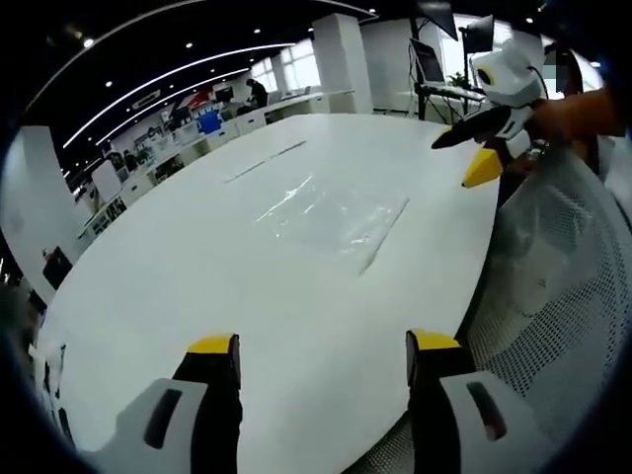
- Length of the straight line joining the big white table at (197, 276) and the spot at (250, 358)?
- 16.3 cm.
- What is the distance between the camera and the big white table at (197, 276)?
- 27.3 cm.
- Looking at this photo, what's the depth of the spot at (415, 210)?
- 29.3 cm.
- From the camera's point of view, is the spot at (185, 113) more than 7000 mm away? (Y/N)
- N.
